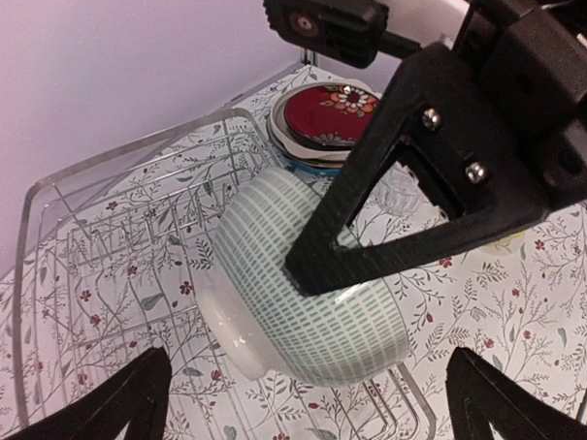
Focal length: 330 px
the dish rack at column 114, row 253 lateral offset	10 in to the left.
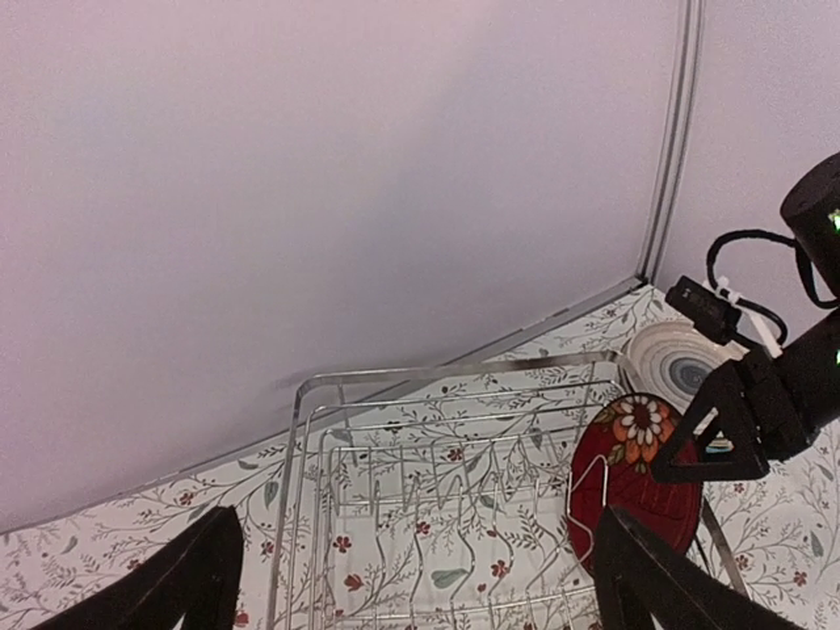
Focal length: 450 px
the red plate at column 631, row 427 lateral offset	7 in to the right.
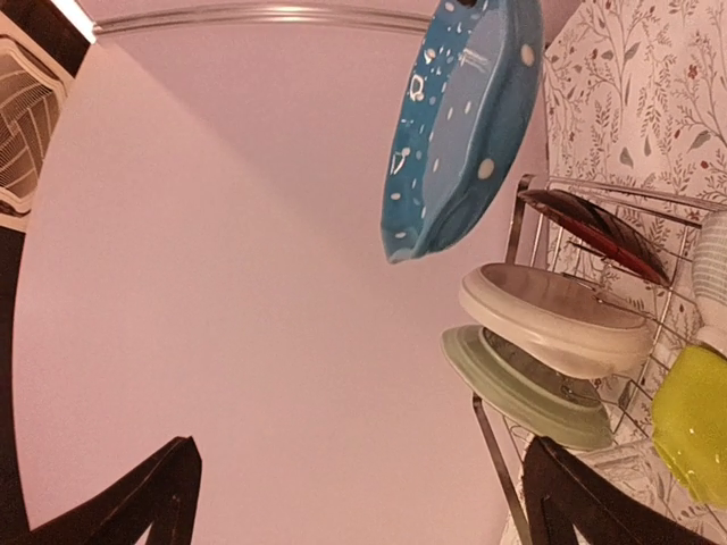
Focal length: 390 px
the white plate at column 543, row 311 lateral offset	5 in to the right.
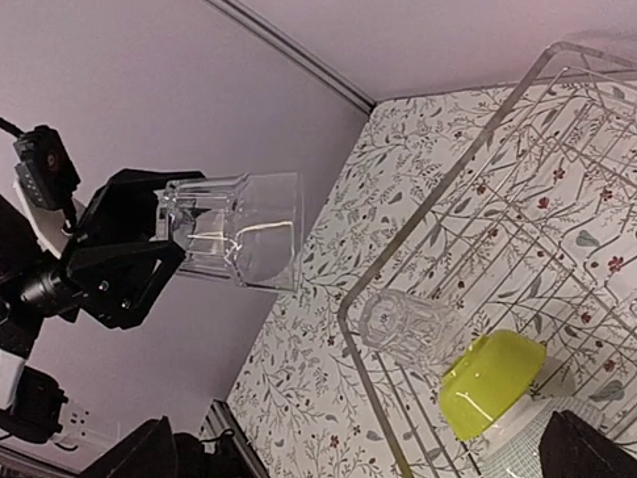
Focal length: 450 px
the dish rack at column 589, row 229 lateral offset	10 in to the right.
